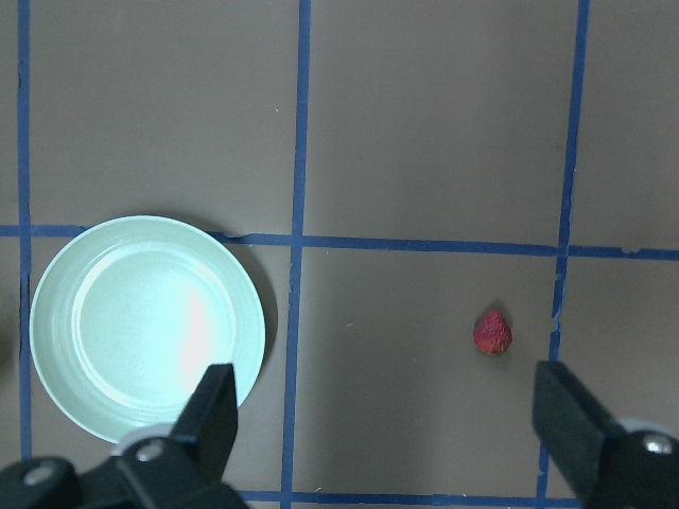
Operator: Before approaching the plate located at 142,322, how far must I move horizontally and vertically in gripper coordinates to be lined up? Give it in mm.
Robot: The in-plane displacement from the gripper axis to the plate located at 142,322 amounts to 199 mm to the left and 80 mm down.
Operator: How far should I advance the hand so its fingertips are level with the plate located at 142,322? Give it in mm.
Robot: 263 mm in the pointing direction.
